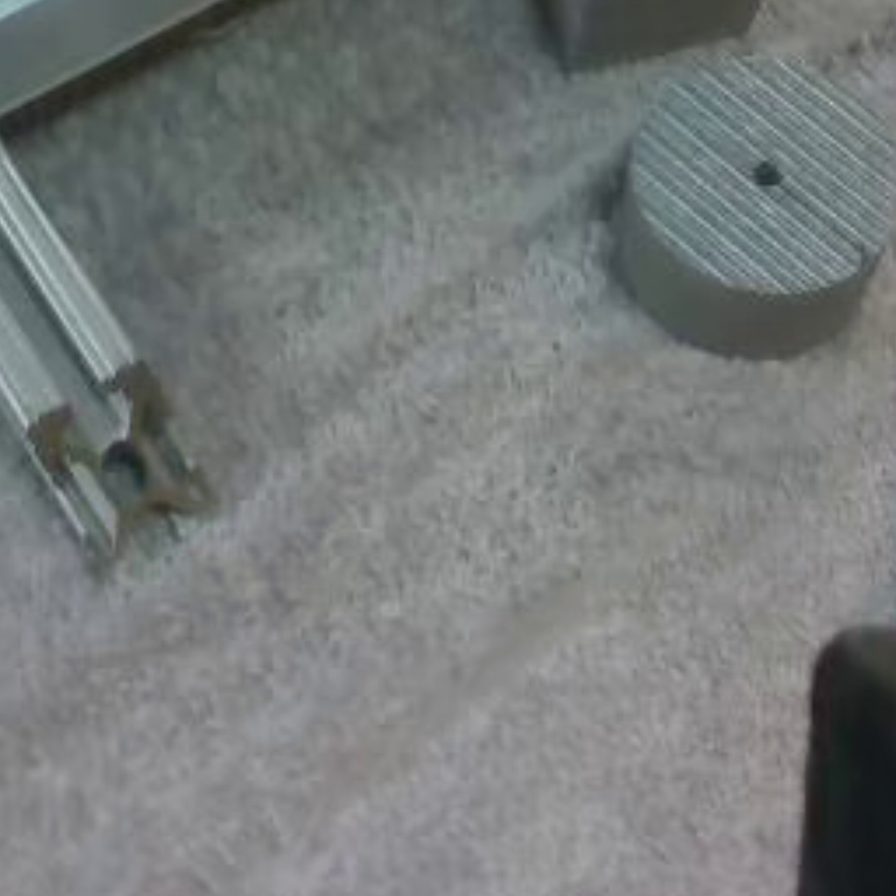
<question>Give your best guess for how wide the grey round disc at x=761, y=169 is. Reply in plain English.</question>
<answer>Width-wise, the grey round disc at x=761, y=169 comes in at 1.8 in.</answer>
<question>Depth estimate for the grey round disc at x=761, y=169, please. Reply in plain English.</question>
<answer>Along the camera's viewing axis, the grey round disc at x=761, y=169 is 15.2 in out.</answer>
